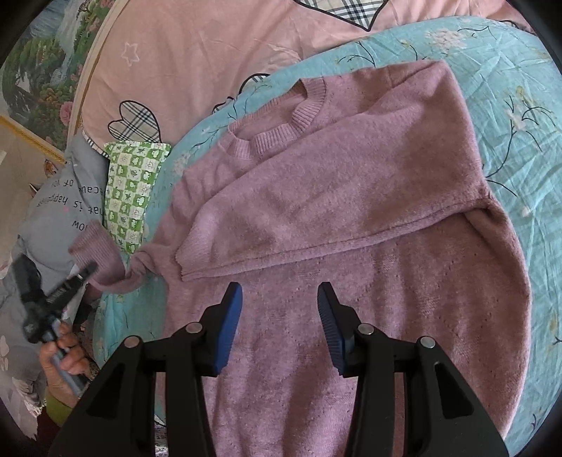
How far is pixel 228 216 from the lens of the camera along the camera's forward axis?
281 mm

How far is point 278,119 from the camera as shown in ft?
0.907

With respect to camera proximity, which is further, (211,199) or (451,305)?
(211,199)

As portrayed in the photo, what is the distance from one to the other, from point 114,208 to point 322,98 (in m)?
0.631

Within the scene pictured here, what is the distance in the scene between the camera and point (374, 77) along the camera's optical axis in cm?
19.6

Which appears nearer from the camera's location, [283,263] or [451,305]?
[451,305]

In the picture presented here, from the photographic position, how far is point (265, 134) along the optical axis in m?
0.273

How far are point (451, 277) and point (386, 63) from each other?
0.904 feet

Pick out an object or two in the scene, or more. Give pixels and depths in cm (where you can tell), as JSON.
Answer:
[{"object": "mauve knitted sweater", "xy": [351, 197], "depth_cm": 19.7}, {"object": "light blue floral cloth", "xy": [509, 105]}, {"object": "cuff", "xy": [94, 252], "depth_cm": 24.8}, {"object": "green-and-white checked pillow", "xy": [134, 190], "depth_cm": 51.0}, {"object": "grey printed pillow", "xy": [59, 211]}, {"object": "pink bedsheet", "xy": [210, 53], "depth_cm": 28.1}]

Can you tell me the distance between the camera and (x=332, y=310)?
0.088 metres

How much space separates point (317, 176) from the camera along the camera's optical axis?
22.2 cm

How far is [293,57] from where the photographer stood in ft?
0.997

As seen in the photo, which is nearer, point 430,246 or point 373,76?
point 430,246

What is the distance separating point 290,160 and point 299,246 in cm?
10.4

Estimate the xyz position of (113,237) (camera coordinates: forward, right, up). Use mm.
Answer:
(530, -517, -26)

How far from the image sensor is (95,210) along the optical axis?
1.584 ft

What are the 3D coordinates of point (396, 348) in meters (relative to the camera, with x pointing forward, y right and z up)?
(0.065, 0.046, -0.047)

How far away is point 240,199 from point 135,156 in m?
0.458
